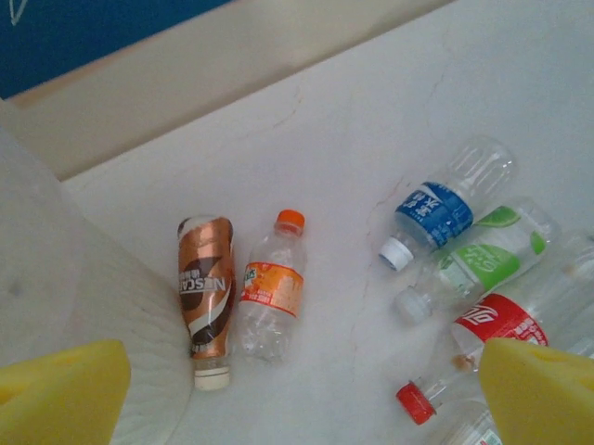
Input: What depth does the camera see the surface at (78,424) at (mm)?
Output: 75 mm
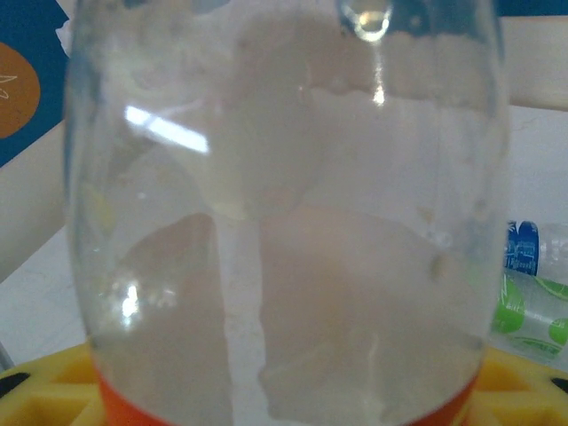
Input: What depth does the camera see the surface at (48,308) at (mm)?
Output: 537 mm
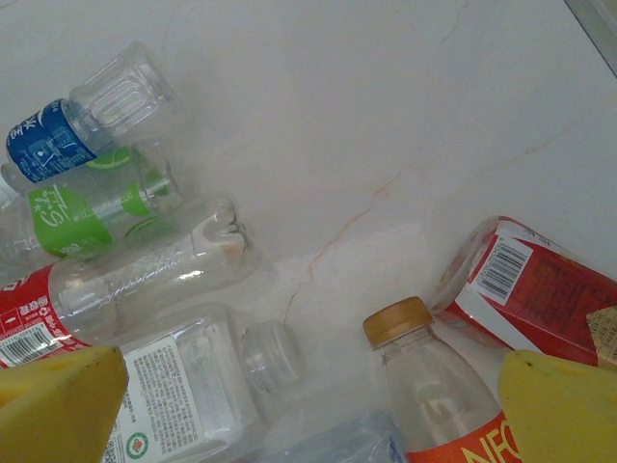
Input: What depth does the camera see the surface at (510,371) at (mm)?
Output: 90 mm
